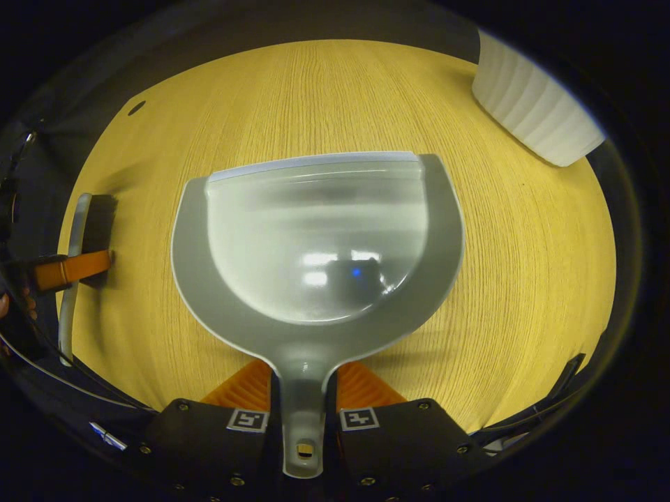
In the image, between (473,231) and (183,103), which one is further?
(183,103)

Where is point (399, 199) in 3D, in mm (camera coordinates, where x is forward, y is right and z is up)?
(155, 48, 42)

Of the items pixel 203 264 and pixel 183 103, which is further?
pixel 183 103

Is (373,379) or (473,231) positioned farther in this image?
(473,231)

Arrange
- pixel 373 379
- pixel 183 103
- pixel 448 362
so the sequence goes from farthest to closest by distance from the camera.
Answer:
pixel 183 103, pixel 448 362, pixel 373 379

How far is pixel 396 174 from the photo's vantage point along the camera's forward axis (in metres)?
0.155

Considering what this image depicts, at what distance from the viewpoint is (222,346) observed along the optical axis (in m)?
0.148

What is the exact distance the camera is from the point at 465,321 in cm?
14.2

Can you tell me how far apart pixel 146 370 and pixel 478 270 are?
1.134ft

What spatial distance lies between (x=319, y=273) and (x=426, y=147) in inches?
6.18

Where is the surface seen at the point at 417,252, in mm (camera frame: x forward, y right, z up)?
(151, 58, -1)

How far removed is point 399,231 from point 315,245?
0.200 feet

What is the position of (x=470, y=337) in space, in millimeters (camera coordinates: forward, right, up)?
(139, 110, -75)

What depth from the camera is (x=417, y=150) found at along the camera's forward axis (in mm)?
169

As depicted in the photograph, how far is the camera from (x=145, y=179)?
7.23 inches

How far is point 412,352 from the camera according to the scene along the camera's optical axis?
5.55 inches

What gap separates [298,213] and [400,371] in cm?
15.3

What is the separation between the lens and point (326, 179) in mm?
155

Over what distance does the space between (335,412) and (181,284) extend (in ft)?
0.402

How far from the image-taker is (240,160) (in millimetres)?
177

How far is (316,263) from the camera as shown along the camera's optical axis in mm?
152

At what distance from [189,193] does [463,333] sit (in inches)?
9.73

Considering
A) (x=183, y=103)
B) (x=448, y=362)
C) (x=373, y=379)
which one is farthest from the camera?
(x=183, y=103)
